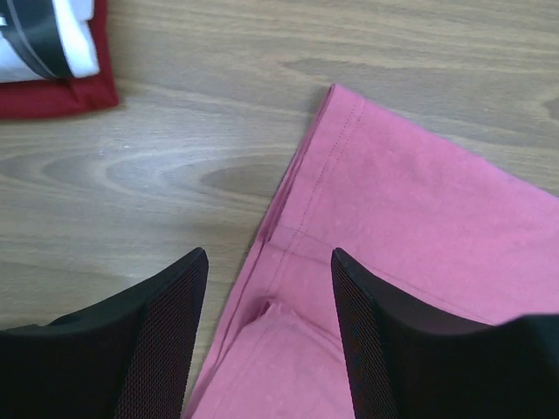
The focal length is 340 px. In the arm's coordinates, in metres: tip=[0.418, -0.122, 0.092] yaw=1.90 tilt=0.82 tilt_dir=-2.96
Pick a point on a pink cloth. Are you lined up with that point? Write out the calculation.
Pink cloth: pixel (445, 226)
Where the gripper would land if lowered vertically: (254, 235)
Error right in the picture ≈ 0.135 m
Error up in the picture ≈ 0.002 m
Picture right, in the arm's axes = (cos(yaw), sin(yaw)) = (cos(1.90), sin(1.90)) = (-0.323, 0.946)
Picture up, in the arm's axes = (-sin(yaw), cos(yaw)) = (-0.946, -0.323)
Move = error right × picture right + error up × picture up = 0.135 × (-0.323, 0.946) + 0.002 × (-0.946, -0.323) = (-0.045, 0.127) m
New position = tip + move = (0.418, -0.122) + (-0.045, 0.127) = (0.373, 0.005) m
Length of the move = √((-0.045)² + 0.127²) = 0.135 m
Lined up (within 0.02 m)? 0.135 ≥ 0.02, so no
